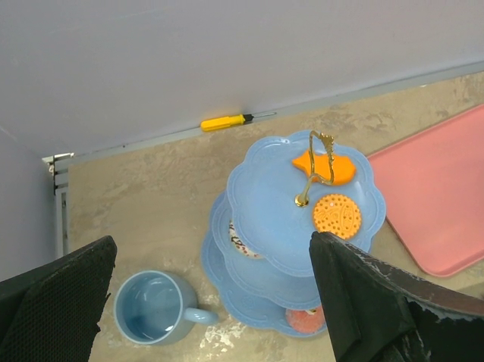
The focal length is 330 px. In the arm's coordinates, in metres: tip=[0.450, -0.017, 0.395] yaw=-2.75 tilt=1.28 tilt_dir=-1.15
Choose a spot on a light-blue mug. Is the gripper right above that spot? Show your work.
Light-blue mug: at (157, 313)
Going straight down, the gripper lands at: (243, 308)
Error right in the picture ≈ -0.128 m
Error up in the picture ≈ -0.008 m
Picture right, in the arm's axes = (cos(yaw), sin(yaw)) = (cos(-2.75), sin(-2.75)) = (-0.924, -0.382)
Picture up, in the arm's axes = (-sin(yaw), cos(yaw)) = (0.382, -0.924)
Move = error right * picture right + error up * picture up = -0.128 * (-0.924, -0.382) + (-0.008) * (0.382, -0.924) = (0.115, 0.056) m
Goal = tip + move = (0.450, -0.017) + (0.115, 0.056) = (0.565, 0.039) m
Length of the move = sqrt(0.115^2 + 0.056^2) = 0.128 m
Lined up (within 0.02 m)? 0.128 >= 0.02, so no
